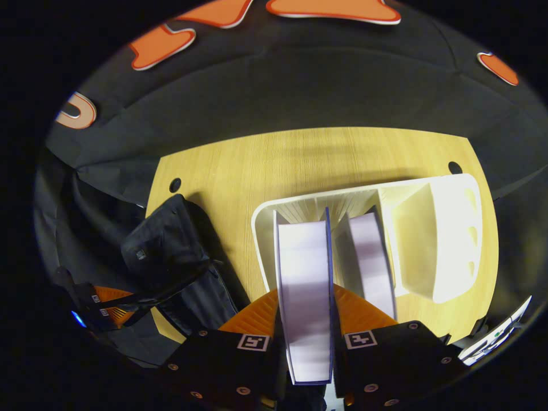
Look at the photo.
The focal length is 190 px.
Need the farther of point (292, 239) and point (188, 300) from the camera.
point (188, 300)
Need the farther of point (244, 193) and point (286, 117) from the camera.
point (244, 193)
Need the farther of point (197, 142) and point (327, 247) from the camera.
point (197, 142)
